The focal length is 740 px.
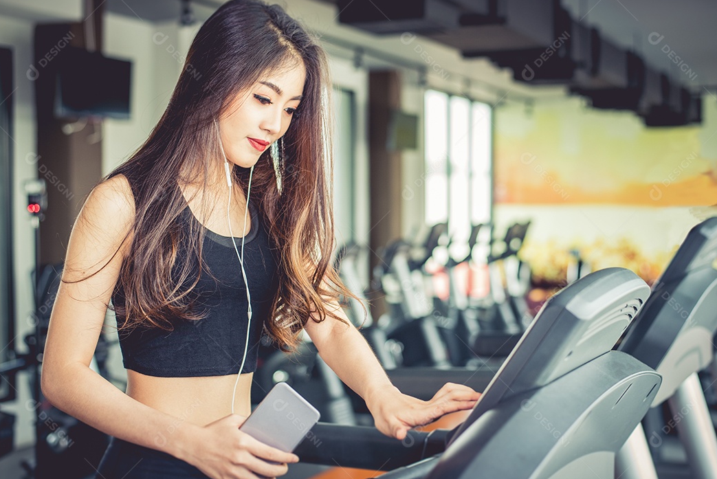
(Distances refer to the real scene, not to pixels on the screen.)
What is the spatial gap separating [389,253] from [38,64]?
2.38 metres

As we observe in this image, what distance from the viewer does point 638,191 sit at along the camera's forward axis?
9996 millimetres

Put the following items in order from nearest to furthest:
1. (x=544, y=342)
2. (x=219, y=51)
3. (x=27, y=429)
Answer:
1. (x=544, y=342)
2. (x=219, y=51)
3. (x=27, y=429)

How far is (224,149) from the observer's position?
1222 mm

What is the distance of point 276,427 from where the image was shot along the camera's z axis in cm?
88

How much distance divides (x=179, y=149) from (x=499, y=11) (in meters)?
3.22

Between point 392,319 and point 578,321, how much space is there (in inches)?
171

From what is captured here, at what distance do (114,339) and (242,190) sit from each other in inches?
83.8

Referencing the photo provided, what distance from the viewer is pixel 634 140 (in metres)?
10.00

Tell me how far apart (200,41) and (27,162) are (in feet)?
11.9

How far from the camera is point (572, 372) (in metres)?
0.74

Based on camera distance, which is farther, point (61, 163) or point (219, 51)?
point (61, 163)

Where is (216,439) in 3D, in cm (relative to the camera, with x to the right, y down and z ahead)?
(-17, 24, 88)

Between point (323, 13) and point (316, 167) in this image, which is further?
point (323, 13)

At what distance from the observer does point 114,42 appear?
16.6ft

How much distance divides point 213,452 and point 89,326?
297 mm

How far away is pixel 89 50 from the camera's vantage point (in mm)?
4146

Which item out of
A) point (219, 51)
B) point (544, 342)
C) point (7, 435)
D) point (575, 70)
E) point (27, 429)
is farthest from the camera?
point (575, 70)

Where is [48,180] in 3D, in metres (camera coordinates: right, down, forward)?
(-1.84, -0.35, 4.41)

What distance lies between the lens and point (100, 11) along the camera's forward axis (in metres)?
4.38

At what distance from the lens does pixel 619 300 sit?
711mm

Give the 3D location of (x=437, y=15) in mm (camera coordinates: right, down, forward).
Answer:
(399, -1131, 3747)

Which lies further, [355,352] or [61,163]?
[61,163]
